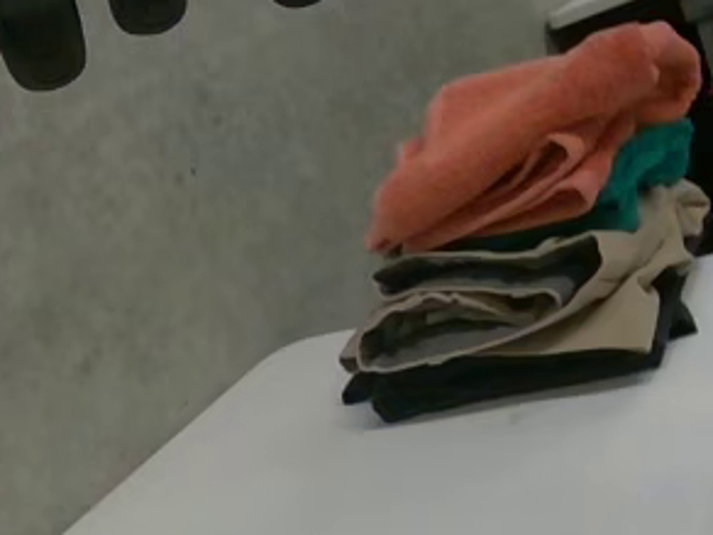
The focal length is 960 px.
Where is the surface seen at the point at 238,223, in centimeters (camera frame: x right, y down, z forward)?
(-12.8, -4.6, 103.9)

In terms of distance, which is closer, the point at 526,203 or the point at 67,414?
the point at 526,203

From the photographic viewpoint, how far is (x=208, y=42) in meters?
1.059

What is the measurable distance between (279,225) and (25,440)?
0.412 m

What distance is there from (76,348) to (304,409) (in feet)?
0.687

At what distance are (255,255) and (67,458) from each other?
1.086ft

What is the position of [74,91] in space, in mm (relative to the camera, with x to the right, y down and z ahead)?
(-261, -162, 896)

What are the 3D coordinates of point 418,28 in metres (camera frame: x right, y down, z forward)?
(0.089, -0.343, 1.424)

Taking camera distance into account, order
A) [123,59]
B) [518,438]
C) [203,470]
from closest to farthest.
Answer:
1. [518,438]
2. [203,470]
3. [123,59]

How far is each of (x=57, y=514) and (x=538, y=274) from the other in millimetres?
451

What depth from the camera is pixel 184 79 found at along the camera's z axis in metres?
1.016

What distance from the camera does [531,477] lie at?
0.558 m

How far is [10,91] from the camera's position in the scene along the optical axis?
838 mm

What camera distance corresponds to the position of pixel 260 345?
40.54 inches

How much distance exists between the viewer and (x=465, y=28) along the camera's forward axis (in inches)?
60.44

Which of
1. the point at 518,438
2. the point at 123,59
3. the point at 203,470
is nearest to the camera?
the point at 518,438

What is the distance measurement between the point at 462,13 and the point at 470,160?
975mm

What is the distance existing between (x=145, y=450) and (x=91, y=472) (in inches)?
2.53

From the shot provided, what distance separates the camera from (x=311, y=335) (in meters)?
1.101

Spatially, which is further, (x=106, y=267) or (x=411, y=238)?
(x=106, y=267)

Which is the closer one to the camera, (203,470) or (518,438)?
(518,438)

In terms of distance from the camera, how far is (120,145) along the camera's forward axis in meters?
0.927

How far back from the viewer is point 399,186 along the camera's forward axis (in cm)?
66.2
